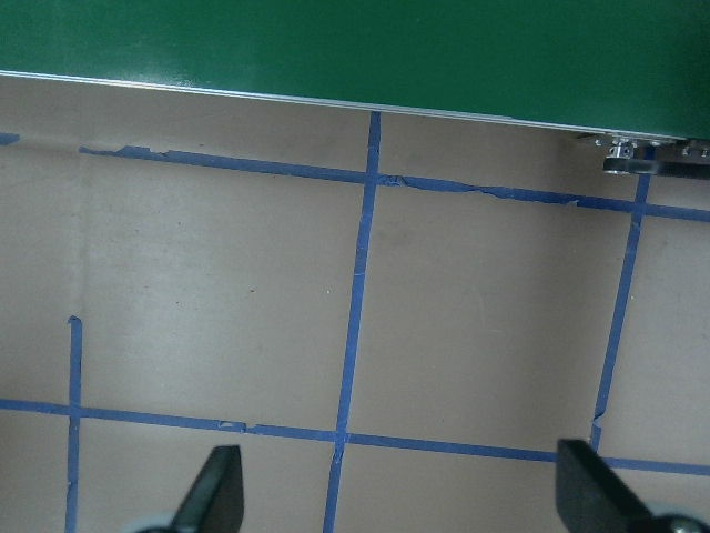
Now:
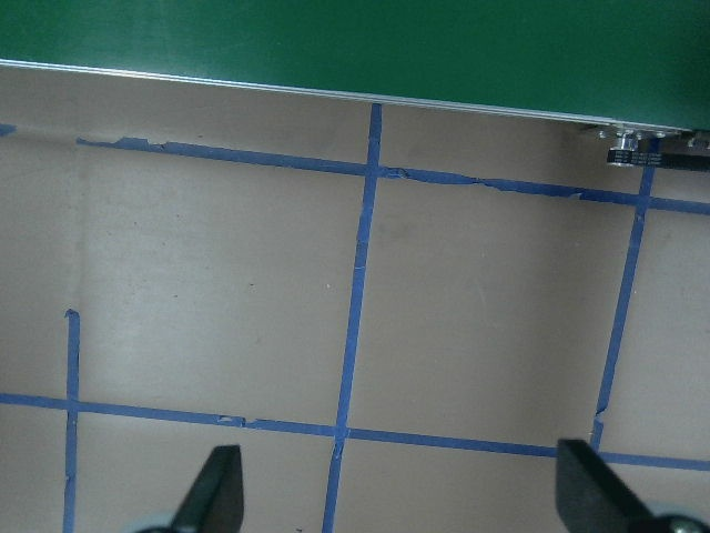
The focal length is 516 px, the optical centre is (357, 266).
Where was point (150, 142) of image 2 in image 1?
[152, 151]
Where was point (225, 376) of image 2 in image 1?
[226, 382]
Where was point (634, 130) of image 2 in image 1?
[629, 138]
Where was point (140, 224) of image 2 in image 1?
[142, 232]
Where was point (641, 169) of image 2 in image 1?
[637, 177]
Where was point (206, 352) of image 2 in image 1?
[208, 358]
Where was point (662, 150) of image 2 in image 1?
[658, 158]
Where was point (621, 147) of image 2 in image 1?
[617, 155]
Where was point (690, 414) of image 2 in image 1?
[687, 419]
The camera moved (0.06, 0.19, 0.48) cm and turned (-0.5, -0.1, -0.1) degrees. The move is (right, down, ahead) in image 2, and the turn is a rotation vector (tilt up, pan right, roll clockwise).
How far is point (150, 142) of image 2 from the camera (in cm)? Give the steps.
Match in image 1: (152, 151)
Lens distortion: small
Corrected for the turn = (152, 151) rotated by (0.5, 0.1, 0.1) degrees = (153, 146)
Disparity in y = 146 - 142 = 4 px, too small to triangulate
Estimated depth ~ 43.5 cm
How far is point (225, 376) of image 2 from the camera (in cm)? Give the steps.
Match in image 1: (226, 382)
Lens distortion: small
Corrected for the turn = (226, 382) rotated by (0.5, 0.1, 0.1) degrees = (227, 377)
Disparity in x = 227 - 225 = 2 px, too small to triangulate
Estimated depth ~ 46.9 cm
